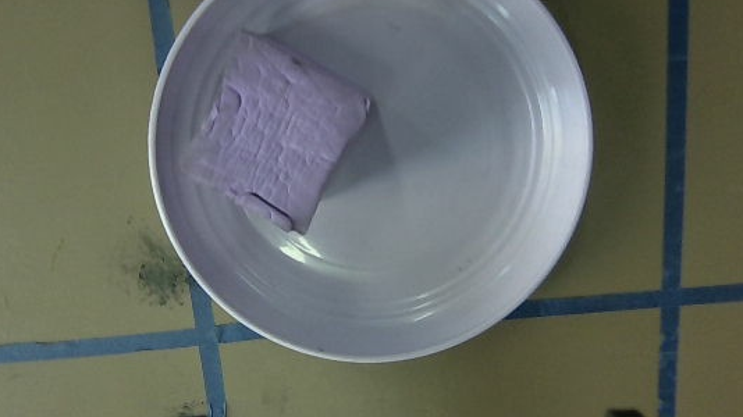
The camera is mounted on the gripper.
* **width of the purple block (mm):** 56
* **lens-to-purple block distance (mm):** 271
